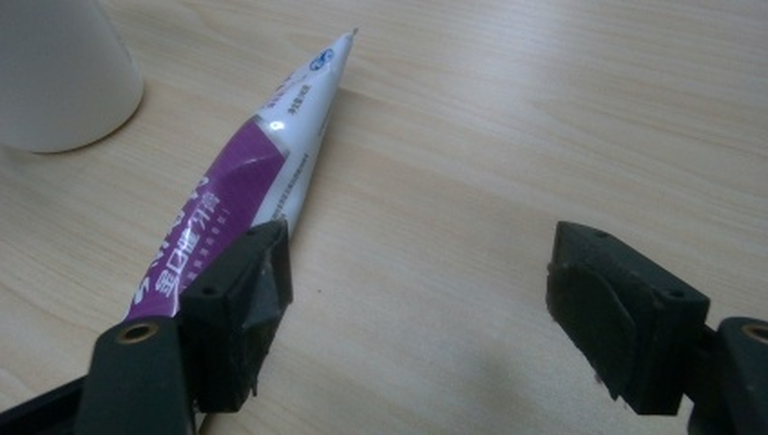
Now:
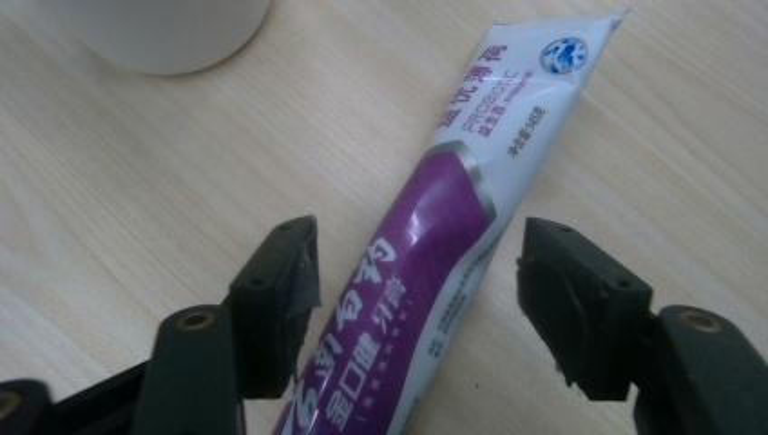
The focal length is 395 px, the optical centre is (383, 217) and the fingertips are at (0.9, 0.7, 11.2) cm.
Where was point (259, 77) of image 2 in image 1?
[137, 138]
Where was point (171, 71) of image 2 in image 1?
[68, 146]
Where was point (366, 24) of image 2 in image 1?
[214, 95]
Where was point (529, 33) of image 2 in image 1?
[306, 61]
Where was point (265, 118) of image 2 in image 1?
[141, 161]
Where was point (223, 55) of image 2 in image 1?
[109, 130]
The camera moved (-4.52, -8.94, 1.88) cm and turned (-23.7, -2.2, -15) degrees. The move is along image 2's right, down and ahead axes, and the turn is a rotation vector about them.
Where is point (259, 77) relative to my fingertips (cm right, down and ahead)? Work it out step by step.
Same point in image 1: (137, 138)
Lens distortion: small
Corrected for the turn = (137, 138) rotated by (23.7, 2.2, 15) degrees = (161, -133)
Parallax in y = -133 - 77 = -210 px
Pixels from centre = -133 - 217 = -350 px
Depth = (focal length * move down - pixels from centre * move ahead) / parallax = (395 * (-8.94) - (-350) * 1.88) / (-210) = (-3531.3 - (-658)) / (-210) = -2873.3 / (-210) = 13.7 cm
Right of the camera = (x - centre x) * depth / focal length = (259 - 383) * 13.7 / 395 = -4.3 cm
Down from the camera = (y - centre y) * depth / focal length = (77 - 217) * 13.7 / 395 = -4.9 cm
From the fingertips = (right, down, depth) - fingertips = (-4.3, -4.9, 13.7) - (0.9, 0.7, 11.2) = (-5.2, -5.6, 2.5) cm
Between the fingers? no
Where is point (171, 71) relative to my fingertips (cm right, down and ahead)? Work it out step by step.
Same point in image 1: (68, 146)
Lens distortion: small
Corrected for the turn = (68, 146) rotated by (23.7, 2.2, 15) degrees = (80, -143)
Parallax in y = -143 - 71 = -214 px
Pixels from centre = -143 - 217 = -360 px
Depth = (focal length * move down - pixels from centre * move ahead) / parallax = (395 * (-8.94) - (-360) * 1.88) / (-214) = (-3531.3 - (-676.8)) / (-214) = -2854.5 / (-214) = 13.3 cm
Right of the camera = (x - centre x) * depth / focal length = (171 - 383) * 13.3 / 395 = -7.1 cm
Down from the camera = (y - centre y) * depth / focal length = (71 - 217) * 13.3 / 395 = -4.9 cm
From the fingertips = (right, down, depth) - fingertips = (-7.1, -4.9, 13.3) - (0.9, 0.7, 11.2) = (-8.0, -5.6, 2.1) cm
Between the fingers? no
